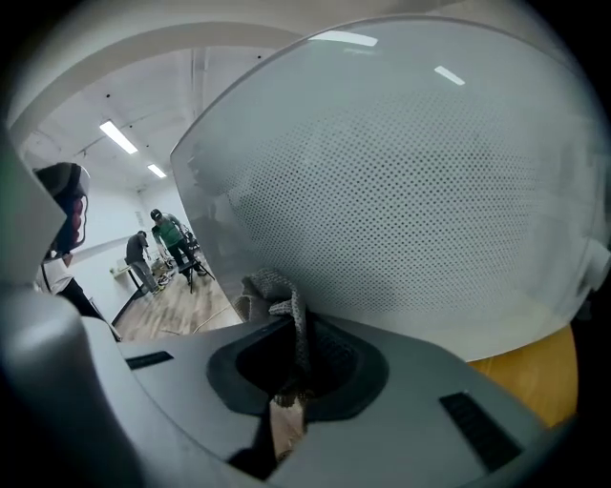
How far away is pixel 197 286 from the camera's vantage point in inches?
85.61

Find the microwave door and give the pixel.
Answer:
(410, 191)

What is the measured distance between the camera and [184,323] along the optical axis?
1322mm

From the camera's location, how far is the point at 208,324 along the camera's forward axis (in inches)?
50.36
